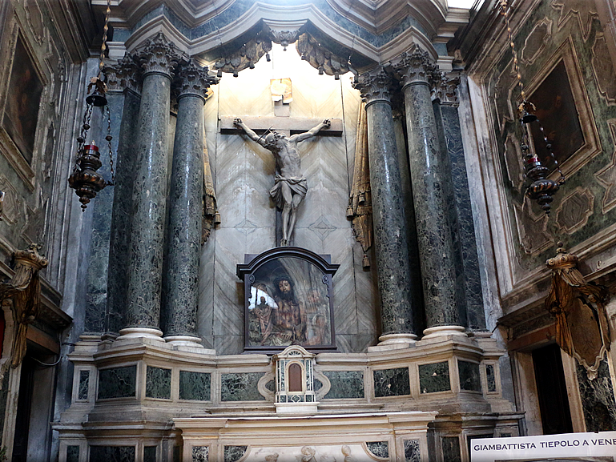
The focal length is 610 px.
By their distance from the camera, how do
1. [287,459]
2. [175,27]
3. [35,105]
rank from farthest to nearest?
[175,27] > [35,105] > [287,459]

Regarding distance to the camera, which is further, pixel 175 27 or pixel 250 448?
pixel 175 27

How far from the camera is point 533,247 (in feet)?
26.5

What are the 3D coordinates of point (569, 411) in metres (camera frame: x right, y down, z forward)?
(3.15, 2.18, 7.41)

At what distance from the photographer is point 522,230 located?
27.4ft

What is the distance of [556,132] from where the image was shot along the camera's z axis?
7.56 metres

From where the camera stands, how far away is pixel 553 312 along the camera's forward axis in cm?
689

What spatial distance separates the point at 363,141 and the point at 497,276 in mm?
2974

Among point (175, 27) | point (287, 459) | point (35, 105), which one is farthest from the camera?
point (175, 27)

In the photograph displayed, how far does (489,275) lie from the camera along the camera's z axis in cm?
881

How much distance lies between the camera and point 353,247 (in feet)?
31.4

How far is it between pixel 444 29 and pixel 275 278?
4.74 metres

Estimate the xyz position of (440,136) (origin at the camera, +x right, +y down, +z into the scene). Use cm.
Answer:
(201, -143, 922)

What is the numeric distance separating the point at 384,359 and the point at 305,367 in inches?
43.5

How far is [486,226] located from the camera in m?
9.05

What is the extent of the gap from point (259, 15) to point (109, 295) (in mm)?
4635

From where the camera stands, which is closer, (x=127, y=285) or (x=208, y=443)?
(x=208, y=443)

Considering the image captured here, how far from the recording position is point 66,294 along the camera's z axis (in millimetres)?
8051

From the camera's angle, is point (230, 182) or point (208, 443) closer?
point (208, 443)

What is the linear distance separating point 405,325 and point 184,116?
171 inches

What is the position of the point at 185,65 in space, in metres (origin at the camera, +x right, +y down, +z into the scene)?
(-1.81, -2.45, 8.94)

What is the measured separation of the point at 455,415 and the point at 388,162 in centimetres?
374

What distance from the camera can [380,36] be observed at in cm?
957
